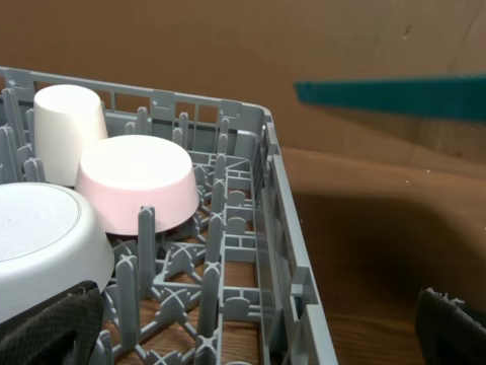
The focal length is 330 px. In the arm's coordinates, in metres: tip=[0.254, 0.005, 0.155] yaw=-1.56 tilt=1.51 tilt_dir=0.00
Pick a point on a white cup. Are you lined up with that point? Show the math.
White cup: pixel (70, 117)
Spot straight below the gripper: below the picture
Gap right in the picture ≈ -0.170 m
Gap up in the picture ≈ 0.227 m
Picture right, in the arm's axes = (cos(yaw), sin(yaw)) = (cos(-1.56), sin(-1.56)) = (0.011, -1.000)
Picture up, in the arm's axes = (-sin(yaw), cos(yaw)) = (1.000, 0.011)
Move = gap right × picture right + gap up × picture up = -0.170 × (0.011, -1.000) + 0.227 × (1.000, 0.011) = (0.225, 0.172) m
Goal = tip + move = (0.254, 0.005) + (0.225, 0.172) = (0.479, 0.177) m
Distance to move = √(0.225² + 0.172²) = 0.283 m
Lined up (within 0.02 m)? 0.283 ≥ 0.02, so no
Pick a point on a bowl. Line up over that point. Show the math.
Bowl: pixel (135, 168)
Spot straight below the gripper: below the picture
Gap right in the picture ≈ -0.098 m
Gap up in the picture ≈ 0.190 m
Picture right, in the arm's axes = (cos(yaw), sin(yaw)) = (cos(-1.56), sin(-1.56)) = (0.011, -1.000)
Picture up, in the arm's axes = (-sin(yaw), cos(yaw)) = (1.000, 0.011)
Move = gap right × picture right + gap up × picture up = -0.098 × (0.011, -1.000) + 0.190 × (1.000, 0.011) = (0.189, 0.100) m
Goal = tip + move = (0.254, 0.005) + (0.189, 0.100) = (0.443, 0.105) m
Distance to move = √(0.189² + 0.100²) = 0.214 m
Lined up to begin with (within 0.02 m)? 0.214 ≥ 0.02, so no
